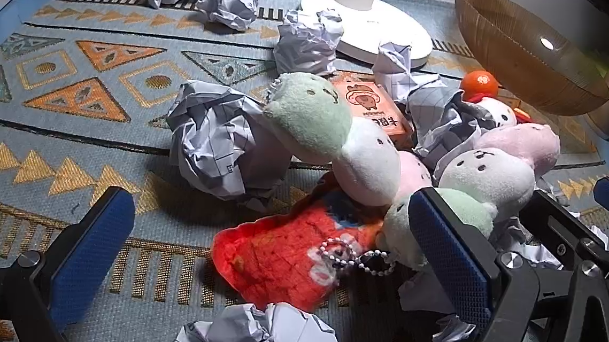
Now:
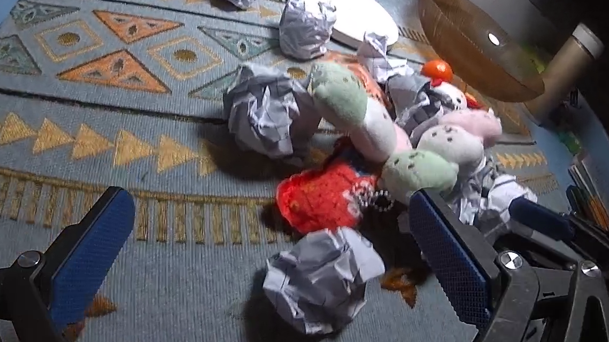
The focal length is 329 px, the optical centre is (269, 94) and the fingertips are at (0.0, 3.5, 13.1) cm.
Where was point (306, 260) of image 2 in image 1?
[215, 341]
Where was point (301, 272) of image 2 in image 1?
out of view
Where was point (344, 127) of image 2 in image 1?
[316, 159]
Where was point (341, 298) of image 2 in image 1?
out of view
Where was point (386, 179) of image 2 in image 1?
[387, 233]
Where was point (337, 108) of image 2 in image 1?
[294, 131]
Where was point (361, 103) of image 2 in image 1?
[334, 123]
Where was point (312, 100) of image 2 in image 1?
[268, 122]
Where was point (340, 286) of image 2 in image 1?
out of view
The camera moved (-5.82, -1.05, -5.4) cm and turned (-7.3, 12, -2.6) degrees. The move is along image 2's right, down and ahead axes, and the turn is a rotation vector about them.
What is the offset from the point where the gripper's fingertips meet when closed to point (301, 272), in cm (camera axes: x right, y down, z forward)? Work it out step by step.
In image 1: out of view, so can't triangulate
Estimated depth: about 14.7 cm
Right of the camera: about 1.6 cm
Down from the camera: about 9.0 cm
From the fingertips = (right, down, depth) - fingertips = (1.6, 9.0, 14.7) - (0.0, 3.5, 13.1) = (1.6, 5.5, 1.6) cm
Would closing now pinch that exact spot? no
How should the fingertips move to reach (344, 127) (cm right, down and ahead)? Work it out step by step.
In image 1: (316, 159)
Lens distortion: small
Without the rotation = (316, 159) rotated by (7.3, -12, 2.6) degrees = (244, 116)
Parallax in x = 244 - 344 = -100 px
Pixels from centre = 244 - 269 = -25 px
Depth = (focal length * move right - pixels from centre * move ahead) / parallax = (329 * (-5.82) - (-25) * (-5.4)) / (-100) = (-1914.78 - 135) / (-100) = -2049.78 / (-100) = 20.5 cm
Right of the camera: about 4.8 cm
Down from the camera: about 2.1 cm
From the fingertips = (right, down, depth) - fingertips = (4.8, 2.1, 20.5) - (0.0, 3.5, 13.1) = (4.8, -1.4, 7.4) cm
Would closing now pinch that exact spot? no
